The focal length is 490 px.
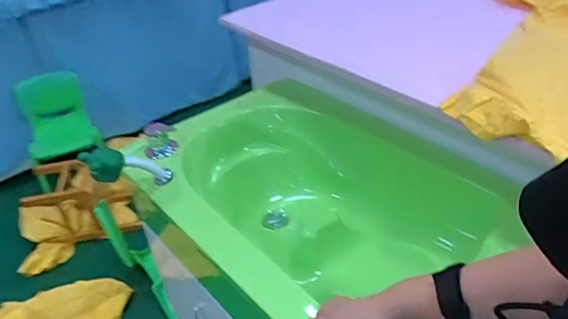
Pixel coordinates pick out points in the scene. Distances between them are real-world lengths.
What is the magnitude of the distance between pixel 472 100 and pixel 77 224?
1.834m

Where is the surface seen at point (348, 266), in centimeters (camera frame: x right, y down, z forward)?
(14.9, 24.5, 113.0)

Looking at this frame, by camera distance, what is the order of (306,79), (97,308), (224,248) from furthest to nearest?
(97,308)
(306,79)
(224,248)

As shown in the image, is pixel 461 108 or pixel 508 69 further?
pixel 508 69

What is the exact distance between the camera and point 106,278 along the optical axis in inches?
78.49

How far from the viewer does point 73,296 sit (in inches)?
75.88

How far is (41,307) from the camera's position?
1896 mm

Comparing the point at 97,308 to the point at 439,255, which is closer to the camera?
the point at 439,255

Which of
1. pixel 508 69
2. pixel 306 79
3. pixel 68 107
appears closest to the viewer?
pixel 508 69

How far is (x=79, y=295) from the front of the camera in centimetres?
194.1

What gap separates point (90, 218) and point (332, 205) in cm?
131.6

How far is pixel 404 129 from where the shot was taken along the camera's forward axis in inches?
51.04

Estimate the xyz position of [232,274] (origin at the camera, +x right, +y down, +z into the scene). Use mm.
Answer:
(-91, 202, 864)

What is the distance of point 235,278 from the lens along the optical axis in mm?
859

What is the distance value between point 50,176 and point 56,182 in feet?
0.114

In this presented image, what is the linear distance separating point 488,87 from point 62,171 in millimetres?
1949

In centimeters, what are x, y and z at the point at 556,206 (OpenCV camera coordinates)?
(18.8, 3.2, 33.8)

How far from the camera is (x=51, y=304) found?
6.257ft

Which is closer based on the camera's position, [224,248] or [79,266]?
[224,248]

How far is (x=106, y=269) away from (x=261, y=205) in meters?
0.992

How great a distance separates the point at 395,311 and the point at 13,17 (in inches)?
89.53

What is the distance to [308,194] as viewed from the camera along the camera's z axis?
1348 mm

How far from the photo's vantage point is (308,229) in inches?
53.89
